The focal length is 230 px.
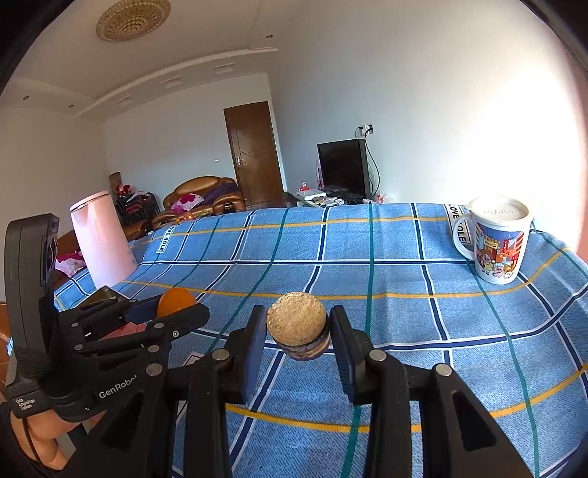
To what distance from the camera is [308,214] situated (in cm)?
40.0

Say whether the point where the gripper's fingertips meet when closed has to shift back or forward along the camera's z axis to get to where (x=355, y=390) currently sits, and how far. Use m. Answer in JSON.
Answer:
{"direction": "back", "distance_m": 0.064}

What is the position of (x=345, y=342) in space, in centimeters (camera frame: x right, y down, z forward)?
(2.0, 3.7, 8.7)

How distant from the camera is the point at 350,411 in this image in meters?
0.13

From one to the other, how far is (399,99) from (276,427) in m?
1.55

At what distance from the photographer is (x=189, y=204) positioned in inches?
126.43

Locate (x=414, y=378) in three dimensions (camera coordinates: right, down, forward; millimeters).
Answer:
(44, 46, 66)

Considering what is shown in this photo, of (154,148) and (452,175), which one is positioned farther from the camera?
(154,148)

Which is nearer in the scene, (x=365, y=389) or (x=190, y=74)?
(x=365, y=389)

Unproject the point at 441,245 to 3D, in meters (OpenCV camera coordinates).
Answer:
(0.222, -0.012, 0.297)

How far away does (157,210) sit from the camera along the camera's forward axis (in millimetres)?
3607

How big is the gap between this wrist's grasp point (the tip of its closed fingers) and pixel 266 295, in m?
0.17

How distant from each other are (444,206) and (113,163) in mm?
5098

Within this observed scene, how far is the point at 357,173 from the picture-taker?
152.5 cm

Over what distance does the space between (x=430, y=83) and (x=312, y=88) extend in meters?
1.69

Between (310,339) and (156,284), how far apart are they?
372 millimetres

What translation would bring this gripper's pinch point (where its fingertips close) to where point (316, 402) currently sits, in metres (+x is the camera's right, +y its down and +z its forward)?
(0.014, 0.079, 0.019)

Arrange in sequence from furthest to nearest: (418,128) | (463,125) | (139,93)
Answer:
1. (139,93)
2. (418,128)
3. (463,125)

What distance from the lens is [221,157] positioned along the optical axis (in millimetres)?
3890

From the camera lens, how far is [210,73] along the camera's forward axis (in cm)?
286.8

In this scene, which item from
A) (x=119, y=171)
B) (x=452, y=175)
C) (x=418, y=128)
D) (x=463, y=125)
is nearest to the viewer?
(x=463, y=125)

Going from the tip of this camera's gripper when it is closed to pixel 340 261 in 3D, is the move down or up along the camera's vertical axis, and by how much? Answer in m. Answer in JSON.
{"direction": "up", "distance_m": 0.024}

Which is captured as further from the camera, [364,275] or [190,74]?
[190,74]

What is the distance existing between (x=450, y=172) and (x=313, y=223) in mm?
1011

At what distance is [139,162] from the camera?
10.927ft

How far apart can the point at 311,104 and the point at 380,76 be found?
1.33 meters

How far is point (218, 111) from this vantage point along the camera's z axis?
352.4 cm
